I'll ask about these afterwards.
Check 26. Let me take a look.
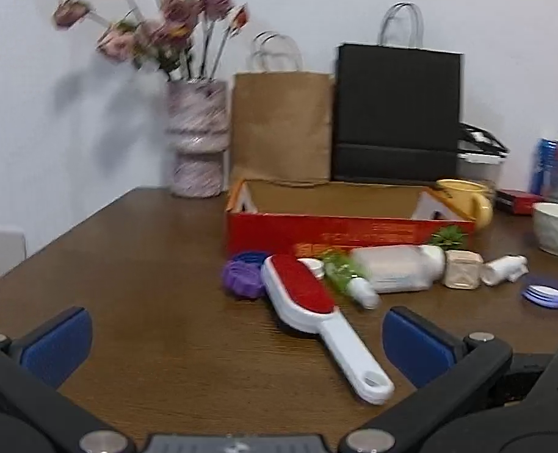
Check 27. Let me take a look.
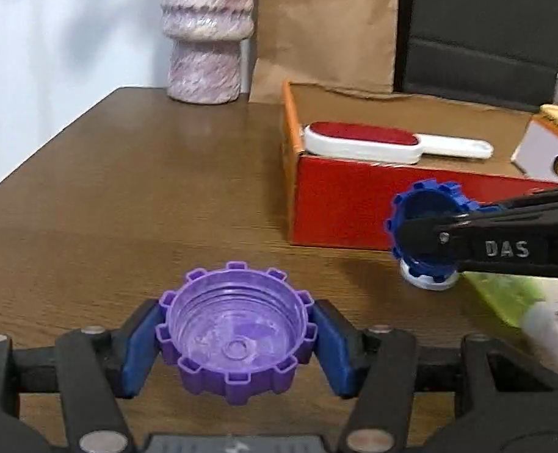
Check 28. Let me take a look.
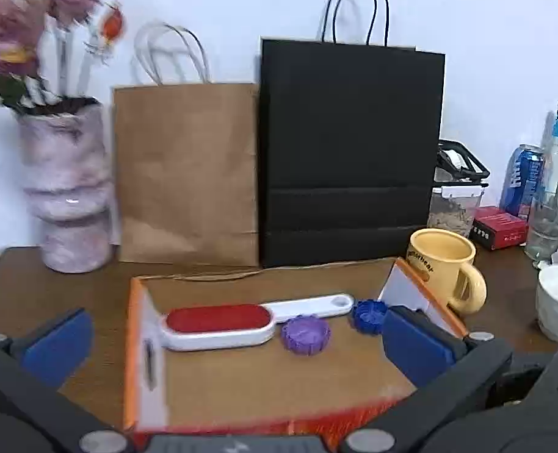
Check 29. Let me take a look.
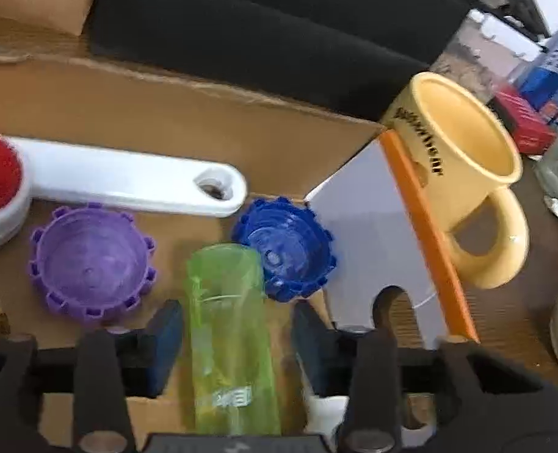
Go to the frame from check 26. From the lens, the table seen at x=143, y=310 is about 0.450 m away.
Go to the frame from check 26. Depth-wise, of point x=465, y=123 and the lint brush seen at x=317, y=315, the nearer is the lint brush seen at x=317, y=315.
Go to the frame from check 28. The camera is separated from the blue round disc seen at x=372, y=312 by 0.546 m.
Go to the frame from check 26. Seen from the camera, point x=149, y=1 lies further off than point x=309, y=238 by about 0.332 m.
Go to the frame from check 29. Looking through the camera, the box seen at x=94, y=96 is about 0.178 m away.
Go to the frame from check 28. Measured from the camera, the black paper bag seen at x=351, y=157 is 0.617 m away.
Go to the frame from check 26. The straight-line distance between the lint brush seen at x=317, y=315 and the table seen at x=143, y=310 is 0.179 m.
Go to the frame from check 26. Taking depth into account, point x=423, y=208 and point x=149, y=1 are 0.727 m apart.
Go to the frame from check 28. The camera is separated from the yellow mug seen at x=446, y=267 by 0.564 m.
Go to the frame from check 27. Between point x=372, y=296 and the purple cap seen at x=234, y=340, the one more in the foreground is the purple cap seen at x=234, y=340.
